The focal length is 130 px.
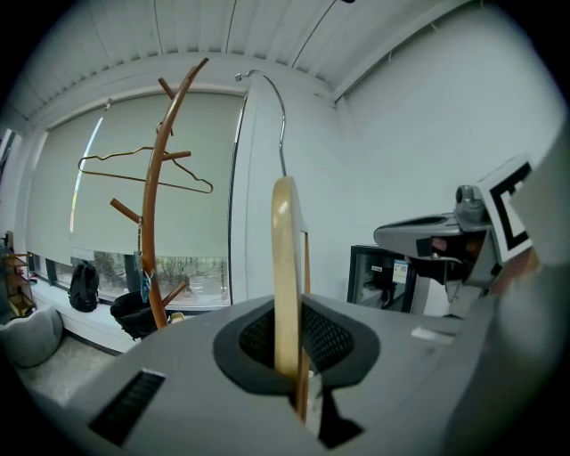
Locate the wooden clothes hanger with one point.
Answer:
[286,276]

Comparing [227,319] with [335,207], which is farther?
[335,207]

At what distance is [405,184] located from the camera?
2.450ft

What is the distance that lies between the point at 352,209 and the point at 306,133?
81.4 cm

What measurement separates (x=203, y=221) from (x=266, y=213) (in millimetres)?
486

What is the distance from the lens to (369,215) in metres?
1.019

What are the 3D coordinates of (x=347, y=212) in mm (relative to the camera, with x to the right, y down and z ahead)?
(564, -139, 1174)

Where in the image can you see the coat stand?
(152, 232)

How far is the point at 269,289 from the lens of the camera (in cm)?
91.1

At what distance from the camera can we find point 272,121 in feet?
3.122

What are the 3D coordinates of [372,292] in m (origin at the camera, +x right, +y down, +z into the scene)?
(0.453, 0.343, 0.597)

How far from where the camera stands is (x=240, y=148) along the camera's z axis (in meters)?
0.857

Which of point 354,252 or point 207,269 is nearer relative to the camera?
point 354,252

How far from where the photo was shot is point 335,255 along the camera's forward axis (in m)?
1.108

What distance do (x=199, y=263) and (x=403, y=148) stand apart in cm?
185.3

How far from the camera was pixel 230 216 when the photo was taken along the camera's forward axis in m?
0.975

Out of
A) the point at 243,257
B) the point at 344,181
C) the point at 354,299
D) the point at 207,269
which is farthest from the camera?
the point at 344,181

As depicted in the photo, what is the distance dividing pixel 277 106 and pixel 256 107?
20.2 centimetres

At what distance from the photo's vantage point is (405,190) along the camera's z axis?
749mm
